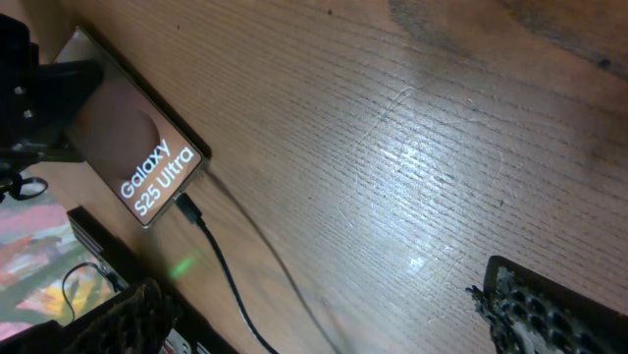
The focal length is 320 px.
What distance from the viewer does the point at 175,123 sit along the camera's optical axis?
0.249 m

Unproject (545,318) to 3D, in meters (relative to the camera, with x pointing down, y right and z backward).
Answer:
(0.032, 0.052, -0.070)

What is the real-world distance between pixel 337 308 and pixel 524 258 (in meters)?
0.133

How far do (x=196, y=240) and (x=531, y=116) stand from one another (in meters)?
0.290

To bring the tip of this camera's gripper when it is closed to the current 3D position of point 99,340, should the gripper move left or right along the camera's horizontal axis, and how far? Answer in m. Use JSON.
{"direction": "left", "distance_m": 0.045}

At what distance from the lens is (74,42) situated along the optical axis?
0.272m

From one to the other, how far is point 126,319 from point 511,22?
145 millimetres

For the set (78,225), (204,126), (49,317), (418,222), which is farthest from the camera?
(49,317)

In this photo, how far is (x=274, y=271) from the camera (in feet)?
0.844

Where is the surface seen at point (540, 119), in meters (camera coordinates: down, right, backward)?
(-0.020, 0.083, -0.114)

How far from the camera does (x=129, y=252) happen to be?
452 millimetres

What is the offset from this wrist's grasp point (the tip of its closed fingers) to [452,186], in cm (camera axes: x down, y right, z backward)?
(-3.0, 6.4, -4.9)

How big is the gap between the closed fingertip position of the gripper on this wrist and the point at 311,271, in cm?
13.8

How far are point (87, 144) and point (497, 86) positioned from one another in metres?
0.315

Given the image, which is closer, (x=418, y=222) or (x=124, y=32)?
(x=418, y=222)

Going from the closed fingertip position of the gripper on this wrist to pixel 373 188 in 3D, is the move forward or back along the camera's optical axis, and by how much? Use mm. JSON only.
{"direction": "forward", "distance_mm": 74}

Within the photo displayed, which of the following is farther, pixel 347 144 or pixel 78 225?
pixel 78 225

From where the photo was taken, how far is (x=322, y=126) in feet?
0.560

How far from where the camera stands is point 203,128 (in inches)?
9.08

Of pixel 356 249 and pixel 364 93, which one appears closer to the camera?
pixel 364 93

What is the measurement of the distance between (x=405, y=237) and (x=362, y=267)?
0.136 ft

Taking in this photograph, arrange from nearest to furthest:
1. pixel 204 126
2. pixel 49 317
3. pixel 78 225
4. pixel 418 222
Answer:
pixel 418 222
pixel 204 126
pixel 78 225
pixel 49 317

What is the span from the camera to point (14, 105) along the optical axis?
24.4cm

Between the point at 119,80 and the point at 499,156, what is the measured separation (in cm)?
27.3

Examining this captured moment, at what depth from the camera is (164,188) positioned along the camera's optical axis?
265 mm

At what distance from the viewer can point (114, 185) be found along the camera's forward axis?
28.7cm

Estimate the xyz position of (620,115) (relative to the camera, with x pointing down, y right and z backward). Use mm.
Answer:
(-19, 100, -102)
